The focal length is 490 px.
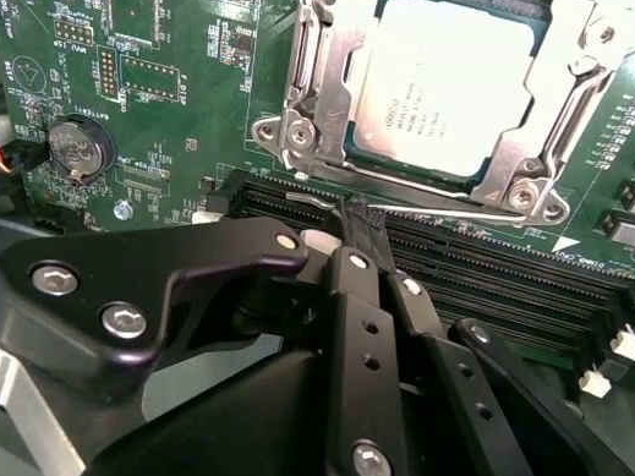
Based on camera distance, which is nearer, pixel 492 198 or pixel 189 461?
pixel 189 461

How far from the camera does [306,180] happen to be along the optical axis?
6.29 inches

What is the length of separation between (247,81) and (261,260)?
0.233 feet

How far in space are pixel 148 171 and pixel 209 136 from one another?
30 mm

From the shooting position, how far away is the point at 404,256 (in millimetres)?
168

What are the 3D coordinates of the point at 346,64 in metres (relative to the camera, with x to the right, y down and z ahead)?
(0.008, -0.047, 0.134)

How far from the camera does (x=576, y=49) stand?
4.79 inches

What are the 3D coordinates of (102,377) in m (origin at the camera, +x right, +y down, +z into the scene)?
(-0.030, 0.019, 0.066)

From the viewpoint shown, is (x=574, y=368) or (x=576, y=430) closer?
(x=576, y=430)

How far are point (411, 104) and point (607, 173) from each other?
6.2 centimetres

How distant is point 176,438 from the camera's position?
0.06 m

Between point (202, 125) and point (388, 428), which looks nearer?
point (388, 428)

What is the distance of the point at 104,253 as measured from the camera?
8.2cm

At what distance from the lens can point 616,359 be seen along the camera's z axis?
154mm

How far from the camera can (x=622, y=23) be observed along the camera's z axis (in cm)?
11.8

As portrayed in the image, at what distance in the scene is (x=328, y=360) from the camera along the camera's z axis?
8.3cm

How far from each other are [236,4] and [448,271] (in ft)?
0.35
